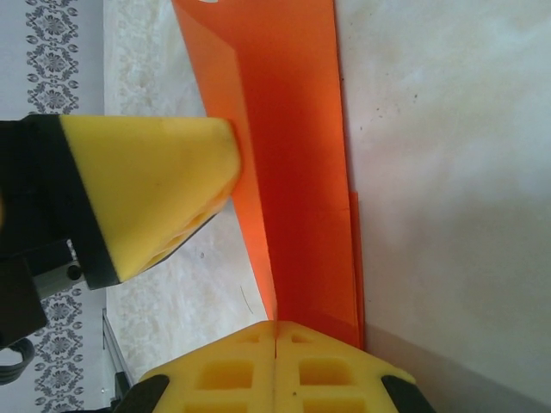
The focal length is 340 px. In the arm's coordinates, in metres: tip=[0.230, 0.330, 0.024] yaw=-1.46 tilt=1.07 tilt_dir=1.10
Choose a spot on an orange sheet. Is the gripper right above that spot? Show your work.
Orange sheet: at (264, 62)
Spot straight below the gripper: (324, 328)
Offset right in the image ≈ -0.003 m
Offset up in the image ≈ 0.079 m
Image right, in the arm's axes = (cos(yaw), sin(yaw)) = (cos(-1.46), sin(-1.46)) = (0.111, -0.994)
Image up, in the arm's axes = (-sin(yaw), cos(yaw)) = (0.994, 0.111)
Move = offset right * image right + offset up * image up = -0.003 * (0.111, -0.994) + 0.079 * (0.994, 0.111) = (0.078, 0.012) m
Target = tip + move = (0.230, 0.330) + (0.078, 0.012) = (0.308, 0.342) m
Distance to move = sqrt(0.078^2 + 0.012^2) = 0.079 m
Lined up (within 0.02 m)? 0.079 >= 0.02, so no
